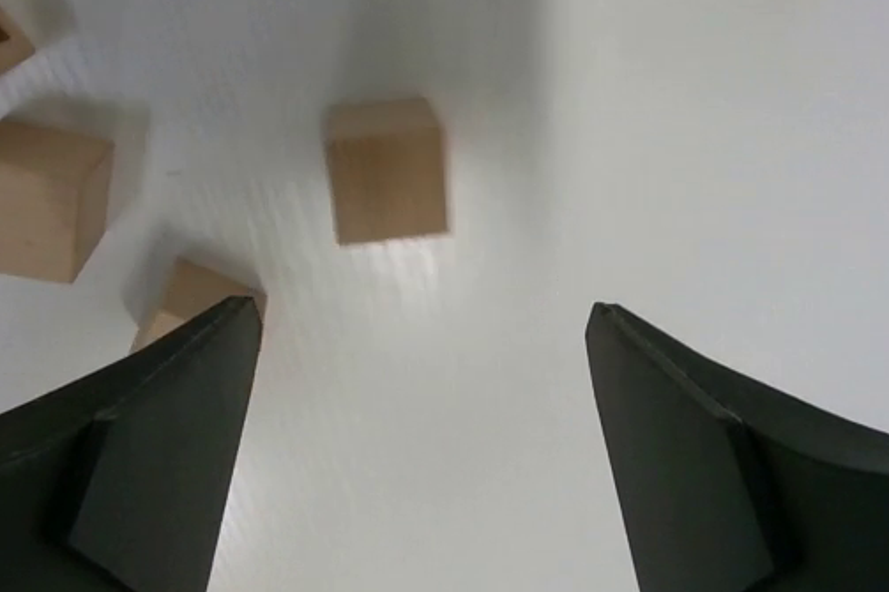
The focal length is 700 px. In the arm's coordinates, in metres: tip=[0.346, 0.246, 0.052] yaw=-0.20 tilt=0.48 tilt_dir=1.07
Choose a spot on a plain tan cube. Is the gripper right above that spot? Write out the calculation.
Plain tan cube: pixel (25, 184)
Going straight down, the gripper lands at: (396, 248)
Gap right in the image ≈ -0.087 m
Gap up in the image ≈ 0.022 m
Image right, in the arm's axes = (cos(yaw), sin(yaw)) = (cos(-0.20), sin(-0.20)) = (0.980, -0.199)
Image up, in the arm's axes = (-sin(yaw), cos(yaw)) = (0.199, 0.980)
Move = gap right * image right + gap up * image up = -0.087 * (0.980, -0.199) + 0.022 * (0.199, 0.980) = (-0.081, 0.039) m
New position = tip + move = (0.346, 0.246) + (-0.081, 0.039) = (0.265, 0.285) m
Distance to move = sqrt((-0.081)^2 + 0.039^2) = 0.090 m
Lined up (within 0.02 m)? 0.090 >= 0.02, so no
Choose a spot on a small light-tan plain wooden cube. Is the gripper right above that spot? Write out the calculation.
Small light-tan plain wooden cube: pixel (384, 144)
Going straight down, the gripper lands at: (396, 248)
Gap right in the image ≈ -0.003 m
Gap up in the image ≈ 0.029 m
Image right, in the arm's axes = (cos(yaw), sin(yaw)) = (cos(-0.20), sin(-0.20)) = (0.980, -0.199)
Image up, in the arm's axes = (-sin(yaw), cos(yaw)) = (0.199, 0.980)
Move = gap right * image right + gap up * image up = -0.003 * (0.980, -0.199) + 0.029 * (0.199, 0.980) = (0.003, 0.029) m
New position = tip + move = (0.346, 0.246) + (0.003, 0.029) = (0.349, 0.275) m
Distance to move = sqrt(0.003^2 + 0.029^2) = 0.029 m
Lined up (within 0.02 m)? 0.029 >= 0.02, so no
